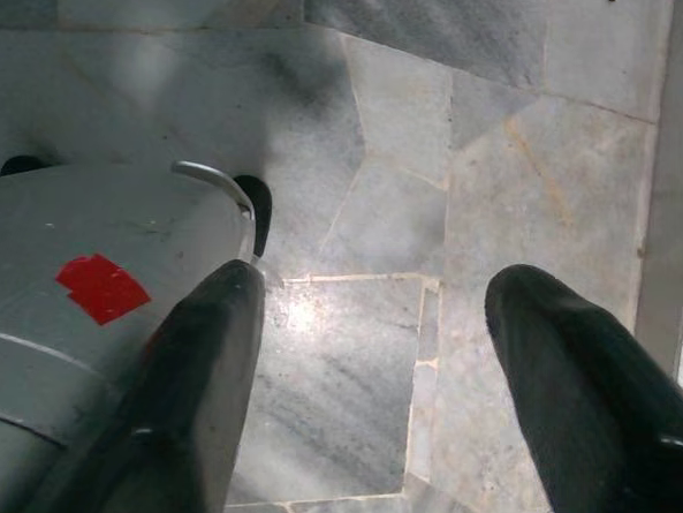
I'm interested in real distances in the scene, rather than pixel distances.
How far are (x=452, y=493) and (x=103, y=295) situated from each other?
0.71 meters

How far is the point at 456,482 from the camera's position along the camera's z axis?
2.262 ft

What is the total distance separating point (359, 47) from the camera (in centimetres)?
58.4

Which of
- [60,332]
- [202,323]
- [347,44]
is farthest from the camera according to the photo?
[347,44]

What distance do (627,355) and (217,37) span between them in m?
0.60

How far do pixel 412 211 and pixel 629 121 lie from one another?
322 millimetres

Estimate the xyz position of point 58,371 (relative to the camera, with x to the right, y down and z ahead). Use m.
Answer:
(-0.056, 0.023, 0.091)

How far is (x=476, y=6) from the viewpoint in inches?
23.36

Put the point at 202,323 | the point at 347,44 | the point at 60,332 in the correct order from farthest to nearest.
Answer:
the point at 347,44 > the point at 60,332 > the point at 202,323

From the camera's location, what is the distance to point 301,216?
0.61 m

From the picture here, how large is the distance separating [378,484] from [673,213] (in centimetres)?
54.9

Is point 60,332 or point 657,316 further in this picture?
point 657,316

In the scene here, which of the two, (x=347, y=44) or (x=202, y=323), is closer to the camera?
(x=202, y=323)

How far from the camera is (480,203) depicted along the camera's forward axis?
63.6 cm

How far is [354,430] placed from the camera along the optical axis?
660 mm

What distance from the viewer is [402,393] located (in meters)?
0.66

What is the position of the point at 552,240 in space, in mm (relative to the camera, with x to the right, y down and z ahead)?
(294, -23, 655)

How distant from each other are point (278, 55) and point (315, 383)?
1.414 feet

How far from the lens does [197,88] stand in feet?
1.86

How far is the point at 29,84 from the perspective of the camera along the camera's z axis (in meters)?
0.55

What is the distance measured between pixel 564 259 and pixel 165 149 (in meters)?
0.56

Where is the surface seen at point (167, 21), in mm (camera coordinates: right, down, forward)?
(-208, -281, 552)
